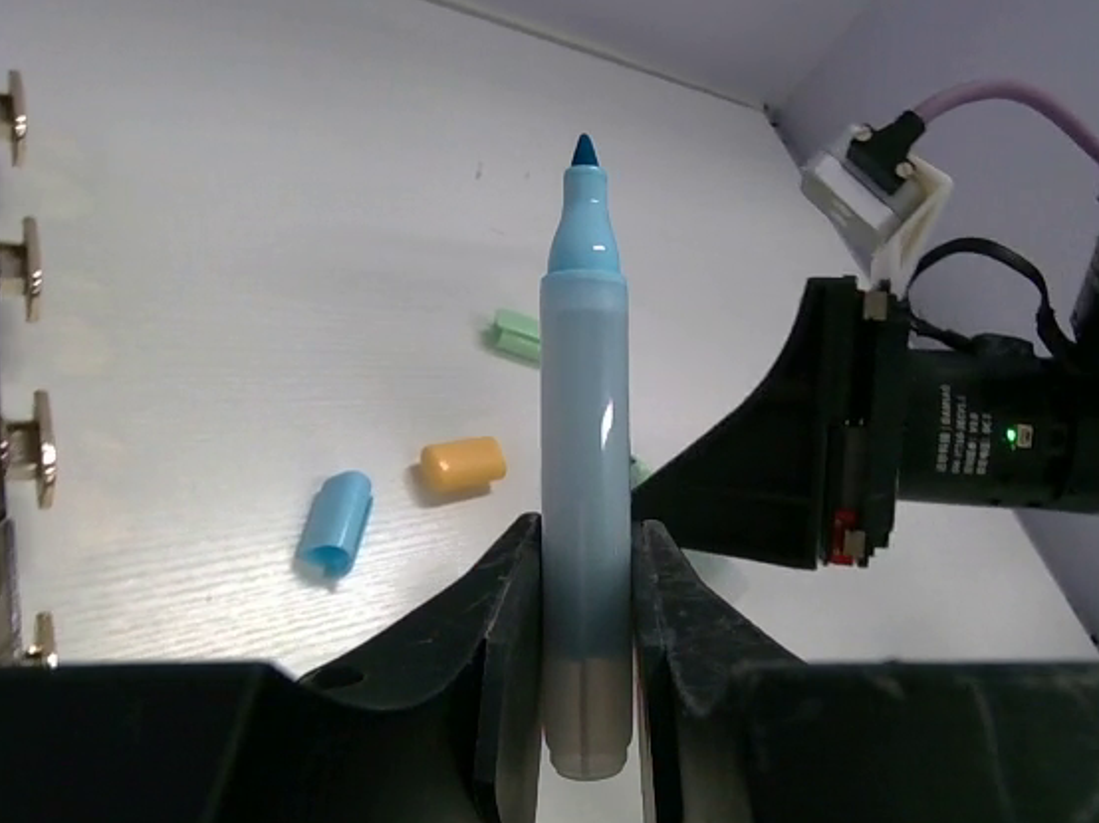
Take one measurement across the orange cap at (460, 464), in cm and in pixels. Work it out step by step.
True size ≈ 2.5 cm
Edges: (456, 442), (466, 492)
Size in the image = √((466 - 456)² + (492 - 442)²) = 51 px
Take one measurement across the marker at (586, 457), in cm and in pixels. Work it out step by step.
True size ≈ 1.4 cm
Edges: (542, 457), (627, 457)
Size in the image = 627 - 542 = 85 px
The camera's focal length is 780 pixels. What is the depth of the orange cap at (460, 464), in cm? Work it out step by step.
Distance = focal length × true size / size in the image = 780 × 2.5 / 51 = 38.2 cm
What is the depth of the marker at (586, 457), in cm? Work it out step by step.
Distance = focal length × true size / size in the image = 780 × 1.4 / 85 = 12.8 cm
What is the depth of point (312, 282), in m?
0.40
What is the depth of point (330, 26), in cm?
52.4
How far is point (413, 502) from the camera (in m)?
0.37
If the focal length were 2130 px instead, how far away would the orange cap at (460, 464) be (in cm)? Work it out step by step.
Distance = focal length × true size / size in the image = 2130 × 2.5 / 51 = 104.4 cm
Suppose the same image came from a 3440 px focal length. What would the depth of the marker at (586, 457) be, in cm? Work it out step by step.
Distance = focal length × true size / size in the image = 3440 × 1.4 / 85 = 56.7 cm
